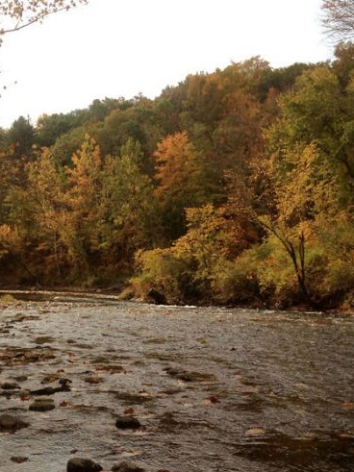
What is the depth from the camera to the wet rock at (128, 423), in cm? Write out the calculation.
Edge pixels: (114, 424), (142, 425)
Physical size across the view: about 40.0 cm
Apparent size = sqrt((142 - 114)^2 + (425 - 424)^2) = 28 px
Focal length: about 500 px
Depth = focal length * physical size / apparent size = 500 * 40.0 / 28 = 714.3 cm
